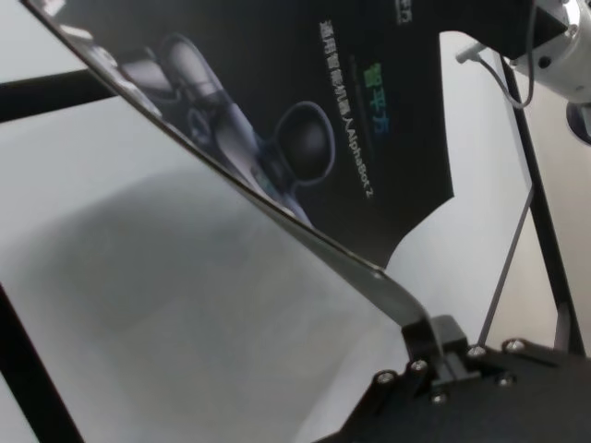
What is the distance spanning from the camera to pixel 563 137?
142.2 centimetres

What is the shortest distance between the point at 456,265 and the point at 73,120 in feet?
2.038

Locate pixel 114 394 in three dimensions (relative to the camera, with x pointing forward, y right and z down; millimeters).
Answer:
(292, -98, 85)

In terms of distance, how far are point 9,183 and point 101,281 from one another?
0.220ft

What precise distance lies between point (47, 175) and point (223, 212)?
13.0 cm

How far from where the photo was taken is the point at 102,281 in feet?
0.988

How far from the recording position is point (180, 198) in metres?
0.361

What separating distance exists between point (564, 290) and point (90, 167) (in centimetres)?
144.5

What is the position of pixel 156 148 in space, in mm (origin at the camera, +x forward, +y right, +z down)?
(352, -92, -53)

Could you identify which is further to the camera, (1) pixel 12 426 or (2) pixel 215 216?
(2) pixel 215 216

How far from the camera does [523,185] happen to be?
4.330ft

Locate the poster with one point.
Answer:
(351,111)

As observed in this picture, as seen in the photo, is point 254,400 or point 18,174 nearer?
point 18,174

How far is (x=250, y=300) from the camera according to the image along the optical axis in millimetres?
398

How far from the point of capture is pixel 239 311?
1.268ft

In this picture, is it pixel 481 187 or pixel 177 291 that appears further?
pixel 481 187

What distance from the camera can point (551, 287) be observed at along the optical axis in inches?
58.48

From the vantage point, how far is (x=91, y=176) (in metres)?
0.309
